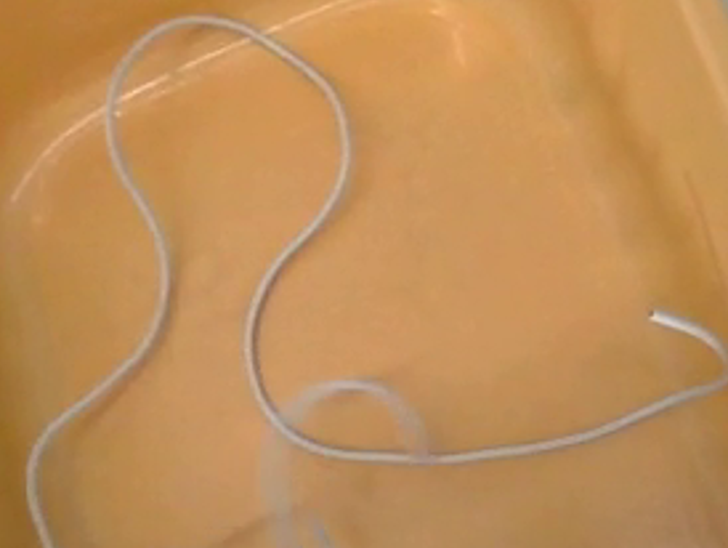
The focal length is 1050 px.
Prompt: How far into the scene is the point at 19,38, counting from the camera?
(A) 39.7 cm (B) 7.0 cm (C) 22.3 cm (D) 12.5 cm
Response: (C) 22.3 cm

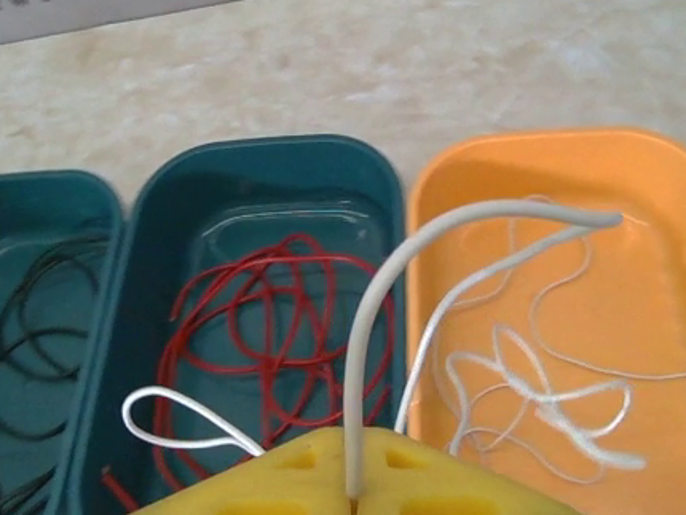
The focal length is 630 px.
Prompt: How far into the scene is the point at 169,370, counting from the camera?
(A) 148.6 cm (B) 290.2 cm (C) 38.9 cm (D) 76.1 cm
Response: (C) 38.9 cm

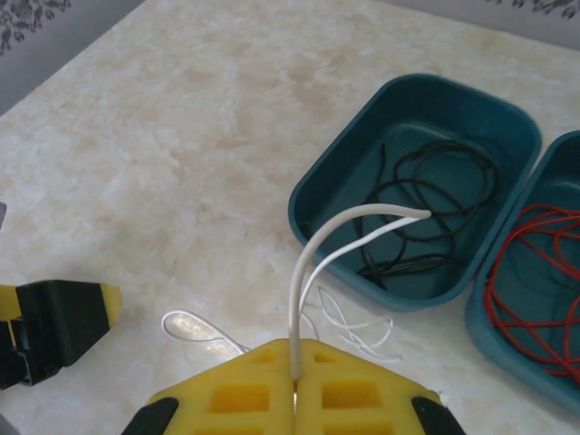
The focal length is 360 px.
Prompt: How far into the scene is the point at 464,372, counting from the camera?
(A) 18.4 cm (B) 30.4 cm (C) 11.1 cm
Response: (B) 30.4 cm

